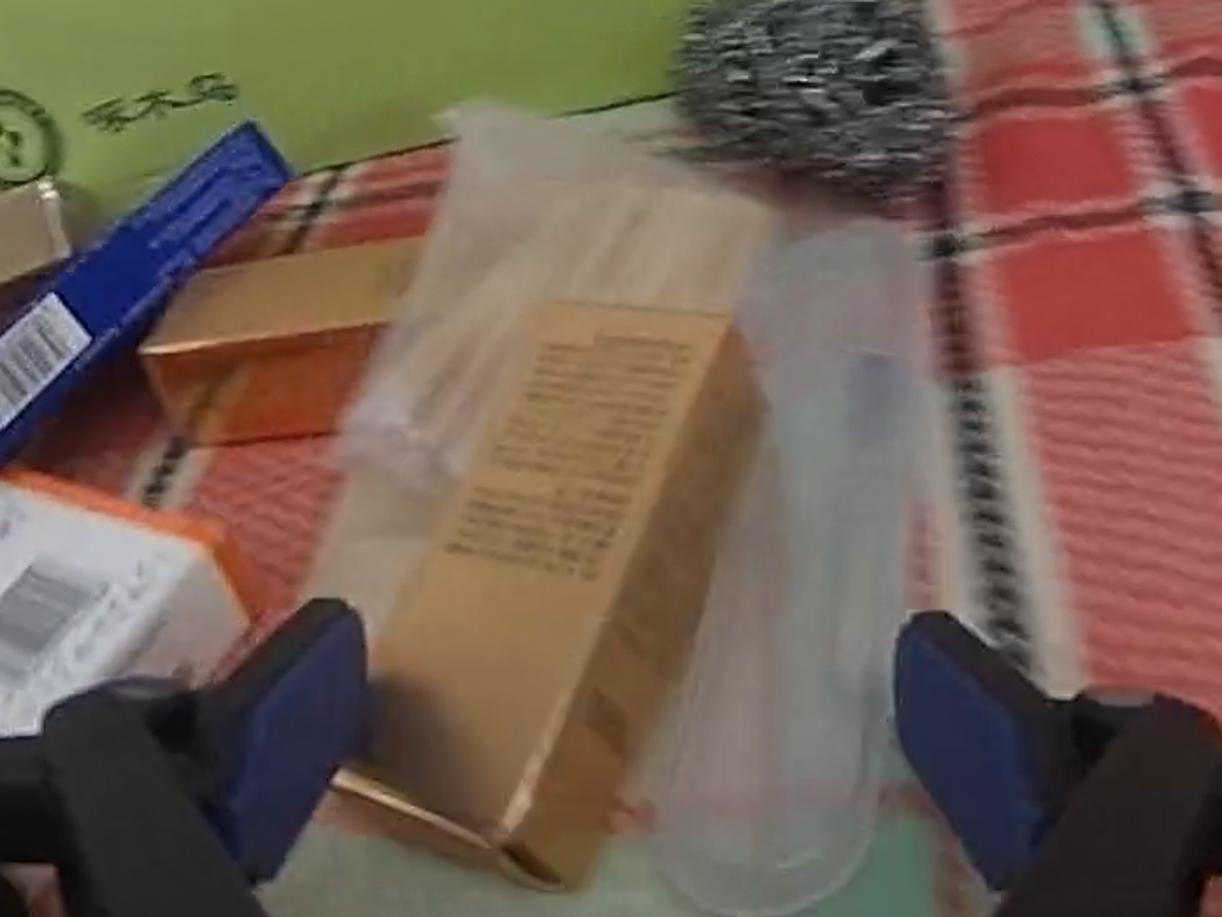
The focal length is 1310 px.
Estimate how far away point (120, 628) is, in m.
0.186
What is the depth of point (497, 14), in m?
0.315
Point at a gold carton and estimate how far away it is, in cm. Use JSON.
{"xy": [571, 548], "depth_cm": 16.1}
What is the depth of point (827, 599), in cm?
18.5
